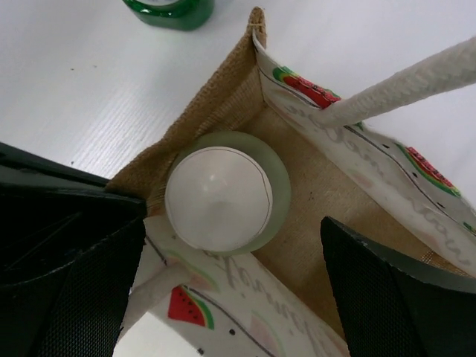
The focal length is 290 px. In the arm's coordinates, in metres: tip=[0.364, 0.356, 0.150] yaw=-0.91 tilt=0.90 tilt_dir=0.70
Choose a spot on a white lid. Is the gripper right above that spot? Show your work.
White lid: at (219, 195)
Spot straight below the gripper: (230, 220)
Gap right in the image ≈ -0.003 m
Gap up in the image ≈ 0.012 m
Image right, in the arm's axes = (cos(yaw), sin(yaw)) = (cos(-0.91), sin(-0.91)) = (0.614, -0.790)
Image up, in the arm's axes = (-sin(yaw), cos(yaw)) = (0.790, 0.614)
Move = gap right × image right + gap up × image up = -0.003 × (0.614, -0.790) + 0.012 × (0.790, 0.614) = (0.008, 0.010) m
New position = tip + move = (0.364, 0.356) + (0.008, 0.010) = (0.372, 0.366) m
Length of the move = √(0.008² + 0.010²) = 0.013 m
Lined up (within 0.02 m)? 0.013 < 0.02, so yes
